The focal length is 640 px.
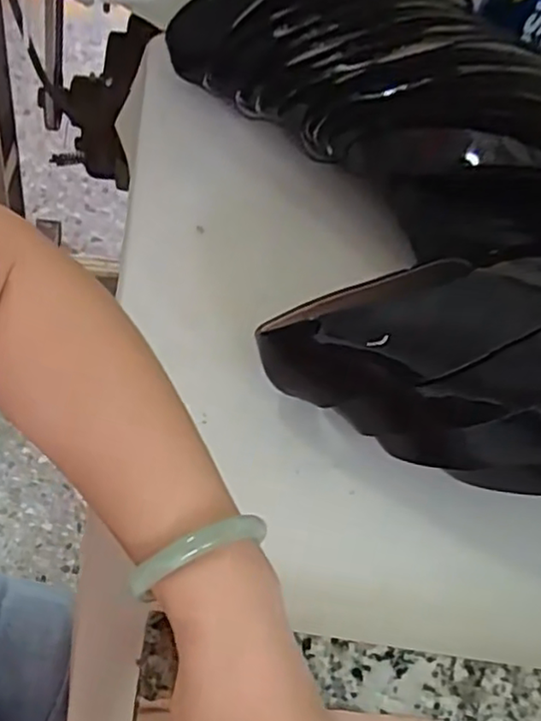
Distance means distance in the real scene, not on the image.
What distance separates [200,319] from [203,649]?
0.292 metres

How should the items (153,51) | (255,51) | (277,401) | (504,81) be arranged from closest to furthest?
(277,401) → (504,81) → (255,51) → (153,51)

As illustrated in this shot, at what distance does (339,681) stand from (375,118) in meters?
0.392

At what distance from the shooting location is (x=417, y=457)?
0.399 m

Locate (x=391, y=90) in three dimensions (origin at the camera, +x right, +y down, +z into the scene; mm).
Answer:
(70, -168, 530)

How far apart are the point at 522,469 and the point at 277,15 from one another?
0.394 m

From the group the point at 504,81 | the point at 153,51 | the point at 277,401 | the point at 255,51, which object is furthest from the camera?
the point at 153,51

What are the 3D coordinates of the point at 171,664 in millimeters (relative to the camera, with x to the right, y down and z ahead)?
(-48, 154, 296)

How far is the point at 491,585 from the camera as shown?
39.1 cm

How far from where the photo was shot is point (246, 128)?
62.9cm

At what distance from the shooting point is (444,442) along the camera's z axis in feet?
1.271

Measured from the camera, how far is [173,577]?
0.817 ft

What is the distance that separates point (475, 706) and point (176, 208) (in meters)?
0.422

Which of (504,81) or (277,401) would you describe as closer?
(277,401)

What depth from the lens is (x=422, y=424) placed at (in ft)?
1.279

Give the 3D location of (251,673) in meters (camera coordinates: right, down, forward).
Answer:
(-0.006, 0.123, 0.233)

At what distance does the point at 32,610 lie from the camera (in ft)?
1.276

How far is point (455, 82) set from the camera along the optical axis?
51.4cm

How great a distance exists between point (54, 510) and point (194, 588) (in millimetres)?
938

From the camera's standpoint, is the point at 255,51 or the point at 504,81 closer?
the point at 504,81

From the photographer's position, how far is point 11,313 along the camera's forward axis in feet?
0.966

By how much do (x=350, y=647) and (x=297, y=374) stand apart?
0.544 feet
